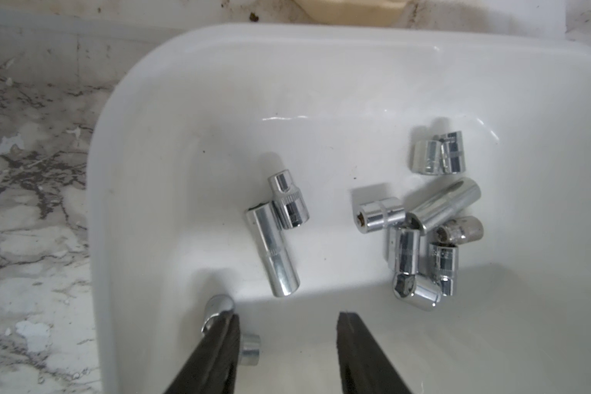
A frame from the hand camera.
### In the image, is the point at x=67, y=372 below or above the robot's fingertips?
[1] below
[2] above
[1] below

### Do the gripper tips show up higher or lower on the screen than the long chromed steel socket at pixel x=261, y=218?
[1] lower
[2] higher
[1] lower

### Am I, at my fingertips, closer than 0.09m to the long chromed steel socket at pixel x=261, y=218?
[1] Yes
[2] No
[1] Yes

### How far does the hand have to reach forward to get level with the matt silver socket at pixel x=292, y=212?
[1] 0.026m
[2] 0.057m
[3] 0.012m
[2] 0.057m

